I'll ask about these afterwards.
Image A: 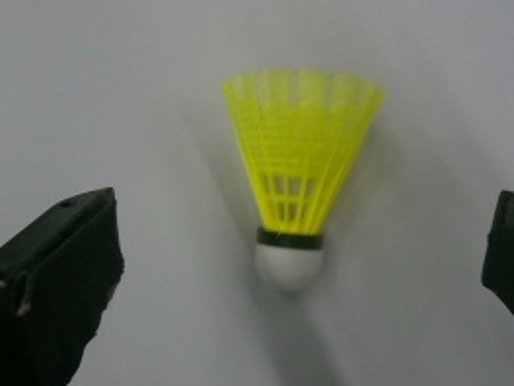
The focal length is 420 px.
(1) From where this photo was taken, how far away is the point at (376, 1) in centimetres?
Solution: 21.9
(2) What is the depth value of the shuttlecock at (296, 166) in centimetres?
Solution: 15.7
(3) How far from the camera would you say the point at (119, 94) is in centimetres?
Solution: 21.2
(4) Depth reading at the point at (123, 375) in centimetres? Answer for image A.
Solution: 17.7
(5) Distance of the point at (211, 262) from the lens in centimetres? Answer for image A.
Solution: 18.7
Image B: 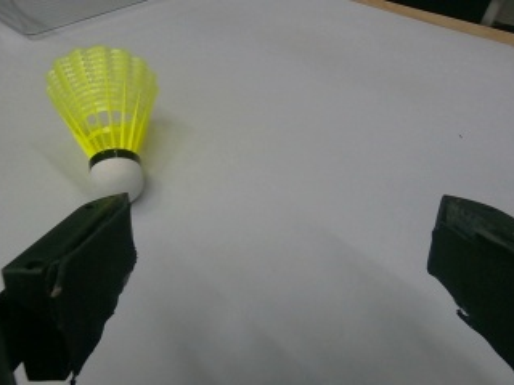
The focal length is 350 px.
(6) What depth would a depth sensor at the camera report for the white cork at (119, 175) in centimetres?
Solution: 17.6
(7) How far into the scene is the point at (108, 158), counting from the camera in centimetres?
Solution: 17.5
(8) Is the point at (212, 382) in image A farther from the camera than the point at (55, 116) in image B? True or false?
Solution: False
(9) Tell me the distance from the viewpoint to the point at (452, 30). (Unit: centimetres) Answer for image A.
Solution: 21.2
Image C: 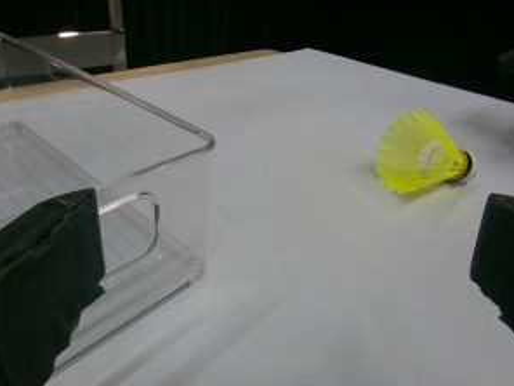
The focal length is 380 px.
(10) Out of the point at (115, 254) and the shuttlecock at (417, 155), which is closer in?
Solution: point at (115, 254)
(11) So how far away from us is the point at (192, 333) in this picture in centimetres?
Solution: 17.3
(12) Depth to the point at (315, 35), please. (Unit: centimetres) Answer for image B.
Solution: 34.5
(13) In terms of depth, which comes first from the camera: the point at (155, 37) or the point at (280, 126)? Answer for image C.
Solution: point at (280, 126)
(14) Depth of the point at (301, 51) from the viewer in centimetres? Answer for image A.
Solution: 21.3
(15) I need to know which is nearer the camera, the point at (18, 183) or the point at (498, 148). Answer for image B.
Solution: point at (18, 183)
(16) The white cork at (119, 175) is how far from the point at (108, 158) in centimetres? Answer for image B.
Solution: 1.0
